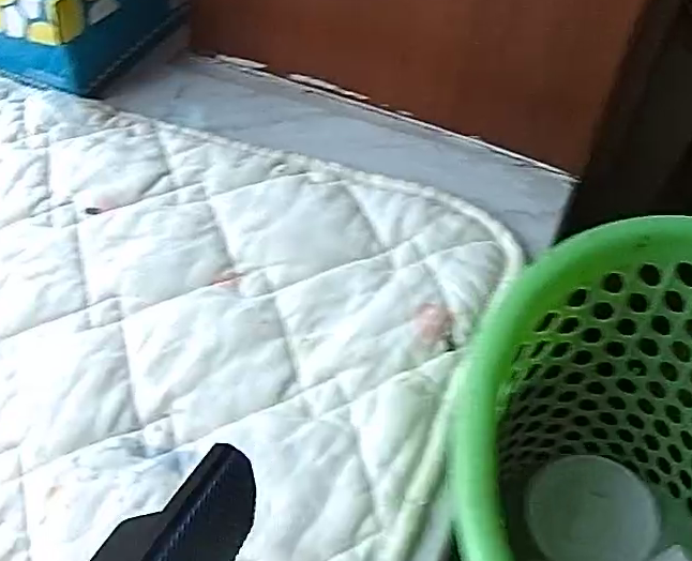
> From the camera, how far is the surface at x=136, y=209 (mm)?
362
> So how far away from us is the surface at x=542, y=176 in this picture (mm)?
394
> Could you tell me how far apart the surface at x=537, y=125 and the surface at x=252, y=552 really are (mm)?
286
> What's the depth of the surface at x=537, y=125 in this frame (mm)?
378
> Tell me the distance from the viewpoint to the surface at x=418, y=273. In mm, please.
333
